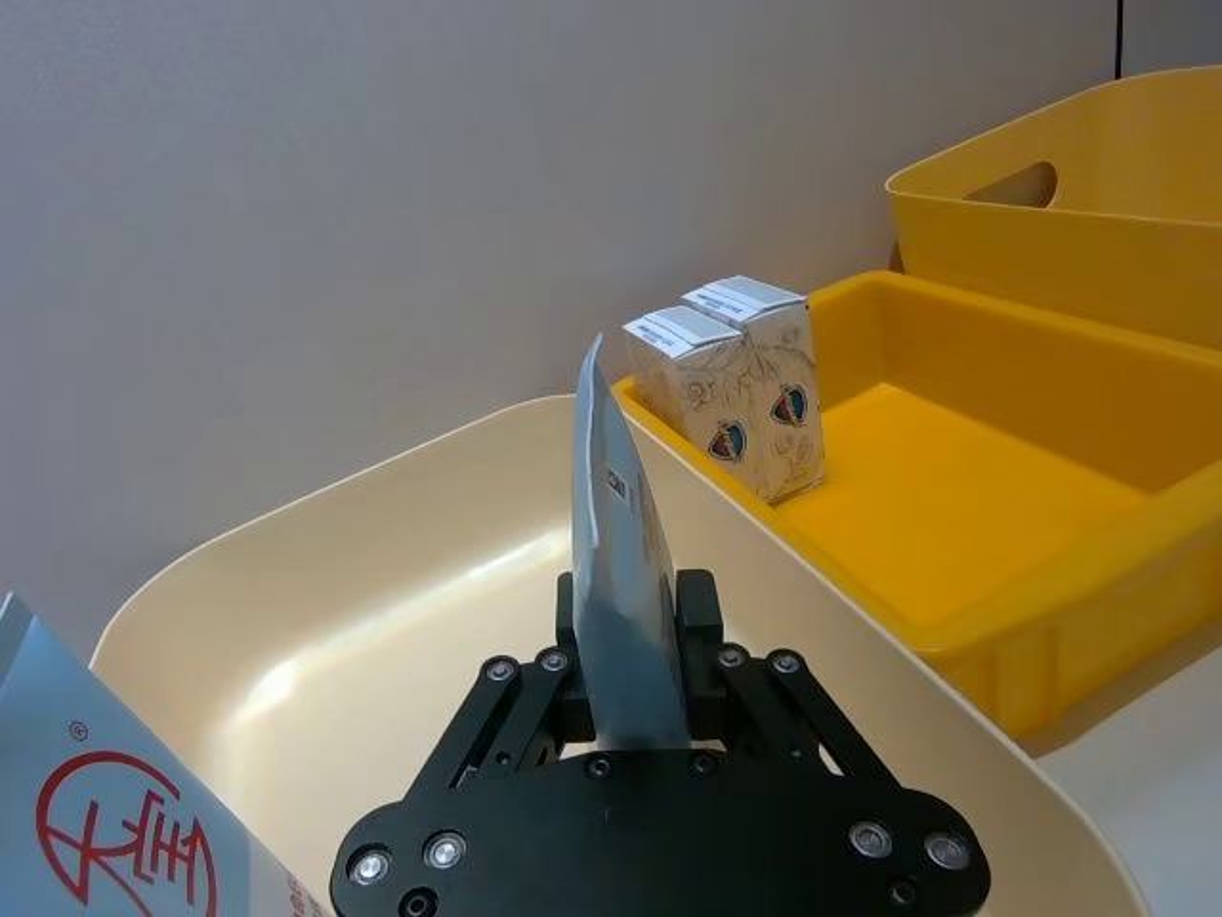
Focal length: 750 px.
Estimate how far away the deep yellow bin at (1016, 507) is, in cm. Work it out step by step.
Physical size ≈ 23.7 cm
Edge pixels: (818, 293), (1206, 618)
Size in the image = √((1206 - 818)² + (618 - 293)²) = 506 px
Distance = focal length · physical size / size in the image = 750 · 23.7 / 506 = 35.1 cm
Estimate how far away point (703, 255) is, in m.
0.401
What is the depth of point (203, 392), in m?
0.338
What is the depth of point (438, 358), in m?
0.371
